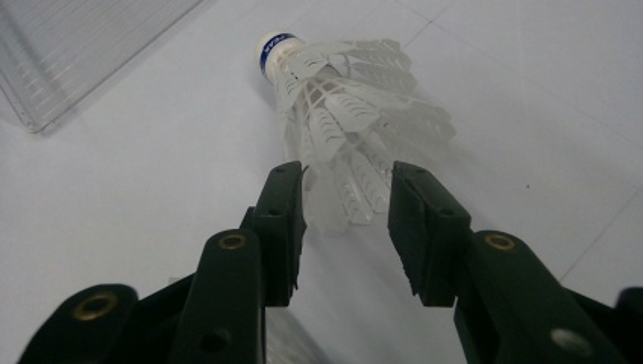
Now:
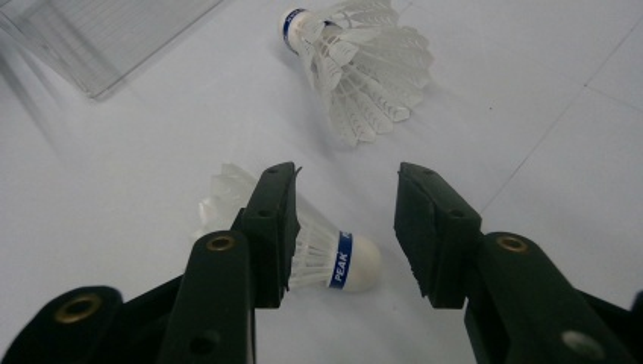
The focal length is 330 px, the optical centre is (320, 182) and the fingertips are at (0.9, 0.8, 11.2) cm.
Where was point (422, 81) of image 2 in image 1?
[438, 153]
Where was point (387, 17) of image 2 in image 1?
[400, 80]
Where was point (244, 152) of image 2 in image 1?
[208, 220]
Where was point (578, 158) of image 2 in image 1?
out of view
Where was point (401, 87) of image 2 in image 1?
[408, 150]
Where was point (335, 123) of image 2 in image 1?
[321, 198]
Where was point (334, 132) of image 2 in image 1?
[320, 211]
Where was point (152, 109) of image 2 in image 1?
[104, 152]
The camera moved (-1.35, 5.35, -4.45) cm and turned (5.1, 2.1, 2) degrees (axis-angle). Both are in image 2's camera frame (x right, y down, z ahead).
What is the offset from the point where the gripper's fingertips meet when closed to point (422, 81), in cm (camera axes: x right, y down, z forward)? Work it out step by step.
Match in image 1: (438, 153)
Lens distortion: small
Corrected for the turn = (438, 153) rotated by (-5.1, -2.1, -2) degrees = (423, 179)
Disparity in y = 179 - 81 = 98 px
Pixels from centre = 179 - 182 = -3 px
Depth = (focal length * move down - pixels from centre * move ahead) / disparity = (330 * 5.35 - (-3) * (-4.45)) / 98 = (1765.5 - 13.35) / 98 = 1752.15 / 98 = 17.9 cm
Right of the camera = (x - centre x) * depth / focal length = (422 - 320) * 17.9 / 330 = 5.5 cm
Down from the camera = (y - centre y) * depth / focal length = (81 - 182) * 17.9 / 330 = -5.5 cm
Offset = (right, down, depth) - fingertips = (5.5, -5.5, 17.9) - (0.9, 0.8, 11.2) = (4.6, -6.3, 6.7) cm
Between the fingers? no
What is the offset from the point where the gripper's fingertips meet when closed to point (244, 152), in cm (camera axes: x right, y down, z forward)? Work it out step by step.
Match in image 1: (208, 220)
Lens distortion: small
Corrected for the turn = (208, 220) rotated by (-5.1, -2.1, -2) degrees = (194, 255)
Disparity in y = 255 - 152 = 103 px
Pixels from centre = 255 - 182 = 73 px
Depth = (focal length * move down - pixels from centre * move ahead) / disparity = (330 * 5.35 - 73 * (-4.45)) / 103 = (1765.5 - (-324.85)) / 103 = 2090.35 / 103 = 20.3 cm
Right of the camera = (x - centre x) * depth / focal length = (244 - 320) * 20.3 / 330 = -4.7 cm
Down from the camera = (y - centre y) * depth / focal length = (152 - 182) * 20.3 / 330 = -1.8 cm
Offset = (right, down, depth) - fingertips = (-4.7, -1.8, 20.3) - (0.9, 0.8, 11.2) = (-5.6, -2.6, 9.1) cm
Between the fingers? no
